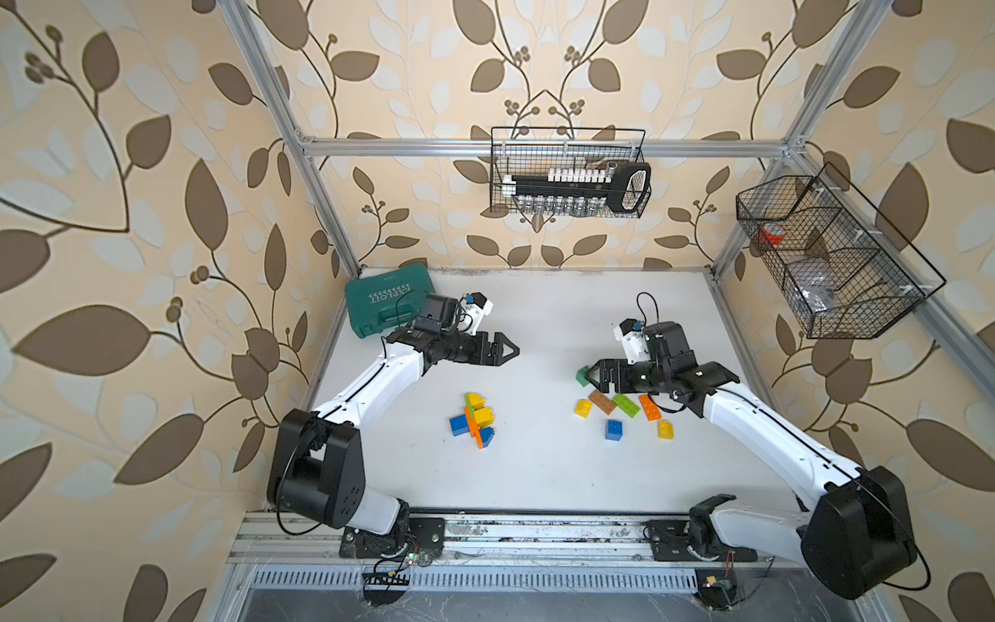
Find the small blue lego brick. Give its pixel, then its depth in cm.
(459, 425), 88.2 cm
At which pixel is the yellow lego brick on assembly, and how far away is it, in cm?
(484, 416), 89.6 cm
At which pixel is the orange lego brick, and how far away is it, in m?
(475, 429), 0.874 m
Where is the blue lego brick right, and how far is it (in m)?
(614, 427), 0.866 m
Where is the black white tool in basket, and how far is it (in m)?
(627, 186), 0.848 m
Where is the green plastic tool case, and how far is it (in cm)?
(378, 304), 108.9 cm
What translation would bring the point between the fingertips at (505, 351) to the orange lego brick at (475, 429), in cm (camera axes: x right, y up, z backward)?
-6.8, -18.2, -3.6
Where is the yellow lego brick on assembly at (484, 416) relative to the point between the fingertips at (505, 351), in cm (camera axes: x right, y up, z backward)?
-4.9, -16.0, -5.7
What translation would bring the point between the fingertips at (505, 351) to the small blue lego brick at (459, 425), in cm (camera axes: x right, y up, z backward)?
-10.5, -17.5, -4.3
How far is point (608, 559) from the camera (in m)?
0.741
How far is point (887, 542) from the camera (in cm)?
41.7
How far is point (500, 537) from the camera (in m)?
0.767
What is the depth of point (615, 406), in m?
0.934
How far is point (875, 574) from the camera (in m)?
0.404
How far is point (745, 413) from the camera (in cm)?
52.4
